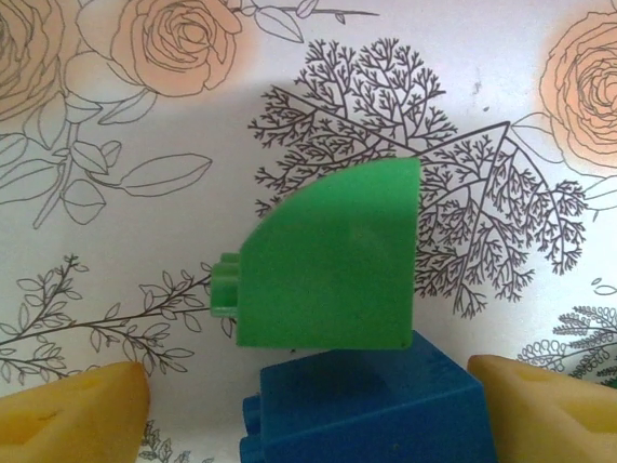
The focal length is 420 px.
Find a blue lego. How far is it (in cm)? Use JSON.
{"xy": [364, 421], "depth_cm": 6.9}
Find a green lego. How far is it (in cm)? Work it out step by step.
Location: (326, 259)
Opposite edges: (237, 253), (415, 253)
Apparent span = 415 - 237 = 178 px
True span ~ 2.9 cm
Depth = focal length * true span / apparent span = 420 * 2.9 / 178 = 6.8 cm
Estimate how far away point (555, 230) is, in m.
0.104
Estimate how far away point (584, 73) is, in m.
0.103
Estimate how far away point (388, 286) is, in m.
0.068
